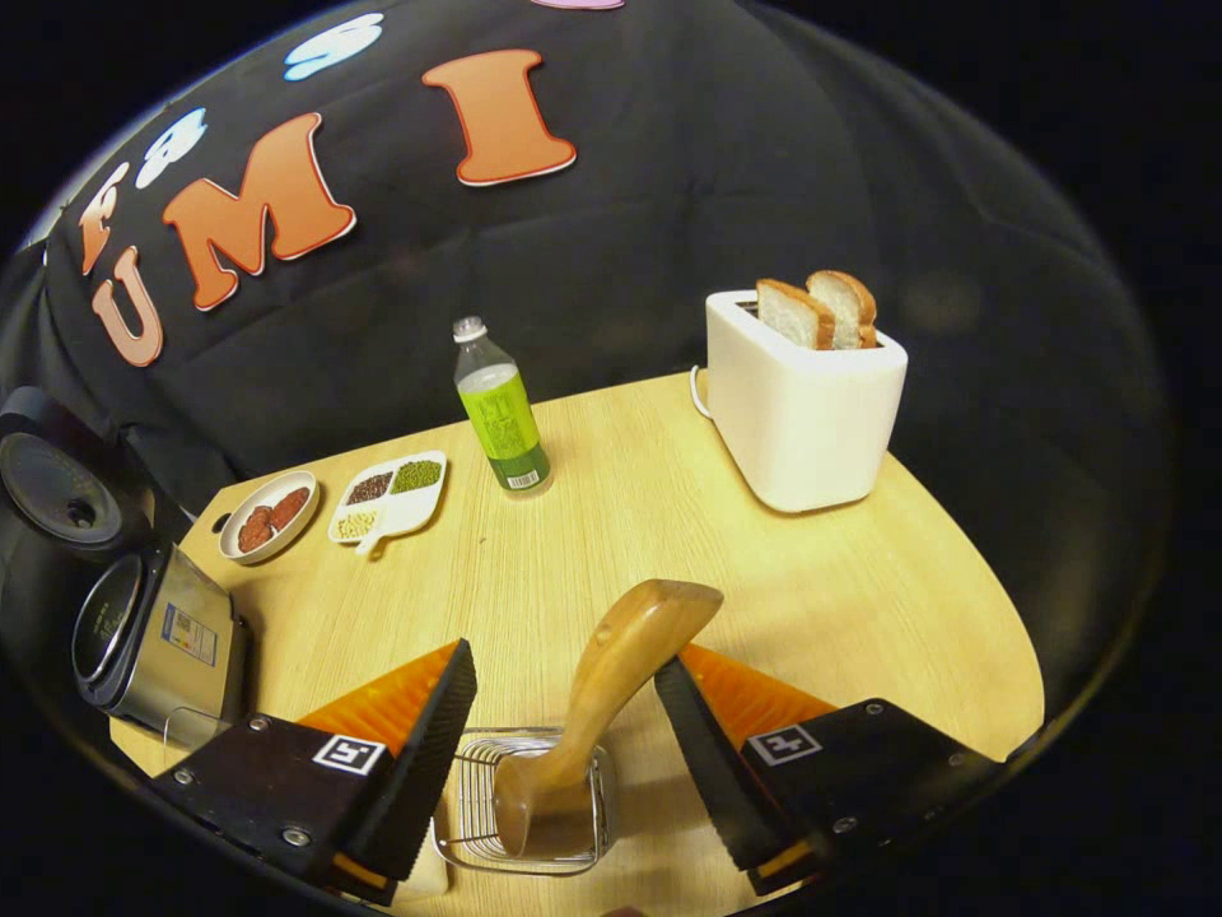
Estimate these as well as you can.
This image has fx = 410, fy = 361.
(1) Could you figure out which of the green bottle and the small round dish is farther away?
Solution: The small round dish
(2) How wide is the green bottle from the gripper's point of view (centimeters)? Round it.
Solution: 6 centimeters
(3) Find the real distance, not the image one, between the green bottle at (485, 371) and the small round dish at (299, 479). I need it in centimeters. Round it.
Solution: 42 centimeters
